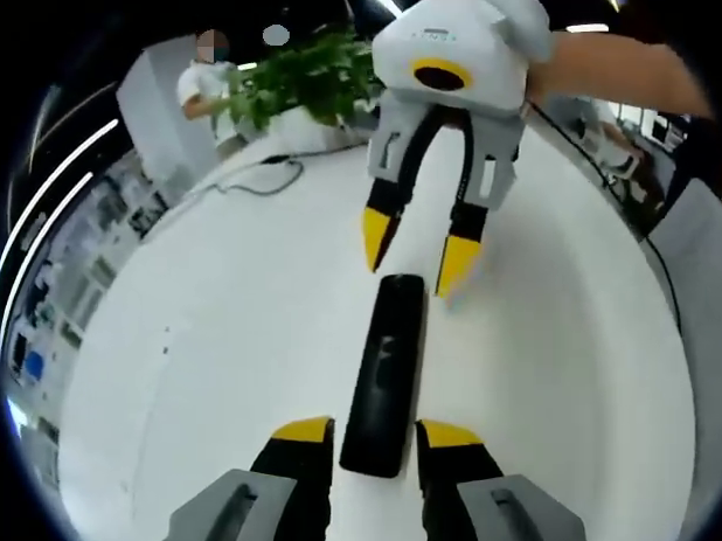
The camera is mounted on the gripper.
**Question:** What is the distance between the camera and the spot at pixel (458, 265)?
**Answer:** 0.164 meters

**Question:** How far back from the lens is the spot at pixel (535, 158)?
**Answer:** 0.364 meters

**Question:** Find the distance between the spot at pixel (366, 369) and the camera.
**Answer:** 0.166 meters

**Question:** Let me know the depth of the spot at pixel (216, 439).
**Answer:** 0.153 meters

